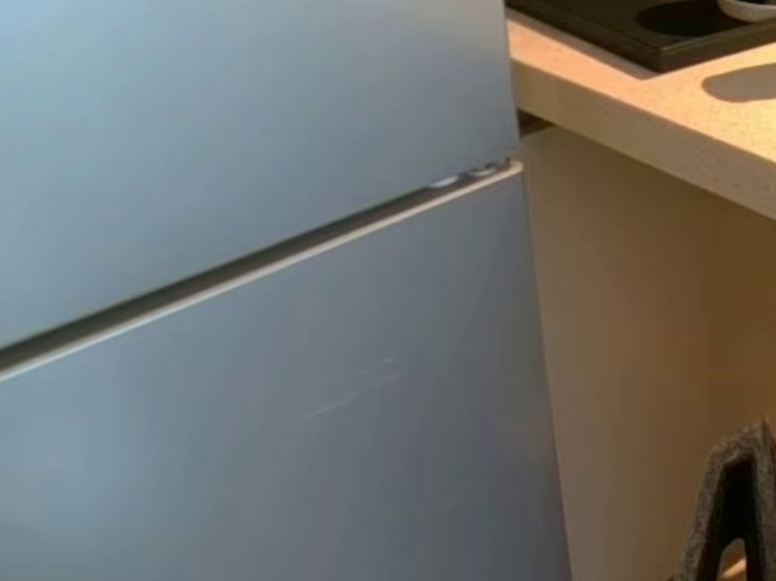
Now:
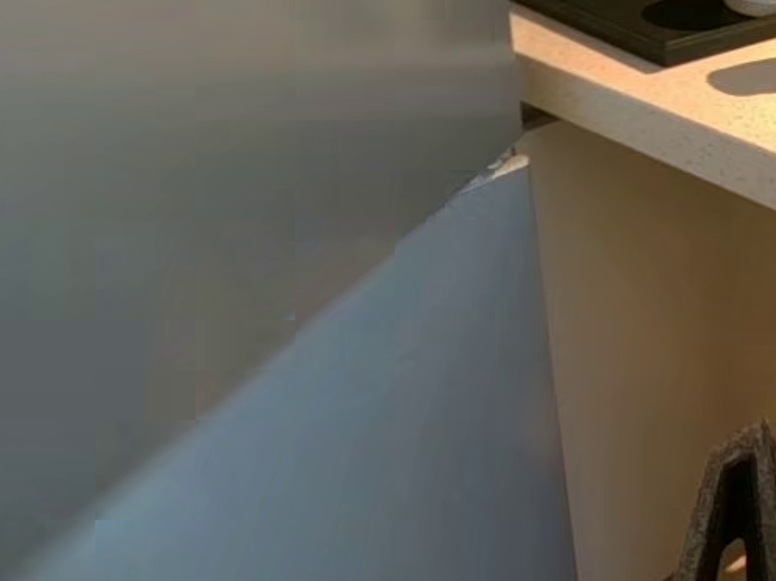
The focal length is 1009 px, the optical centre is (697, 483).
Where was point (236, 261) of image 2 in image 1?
[225, 269]
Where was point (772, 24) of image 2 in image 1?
[767, 29]
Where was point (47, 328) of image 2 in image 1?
[33, 337]
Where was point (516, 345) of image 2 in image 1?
[509, 352]
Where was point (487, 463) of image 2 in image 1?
[481, 470]
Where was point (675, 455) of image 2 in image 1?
[670, 461]
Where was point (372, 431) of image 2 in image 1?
[364, 439]
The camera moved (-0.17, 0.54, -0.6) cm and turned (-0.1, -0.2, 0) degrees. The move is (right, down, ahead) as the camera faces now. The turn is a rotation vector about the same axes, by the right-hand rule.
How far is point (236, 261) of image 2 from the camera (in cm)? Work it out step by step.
Match in image 1: (225, 269)
Lens distortion: small
With the camera's turn undone = (225, 269) rotated by (0.1, 0.2, 0) degrees = (229, 268)
Shift in x = 229 - 236 = -7 px, too small to triangulate
Depth: about 63.1 cm
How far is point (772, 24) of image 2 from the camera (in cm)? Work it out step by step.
Match in image 1: (767, 29)
Lens distortion: small
With the camera's turn undone = (767, 29) rotated by (0.1, 0.2, 0) degrees = (771, 27)
Shift in y = 27 - 24 = 3 px, too small to triangulate
Depth: about 79.3 cm
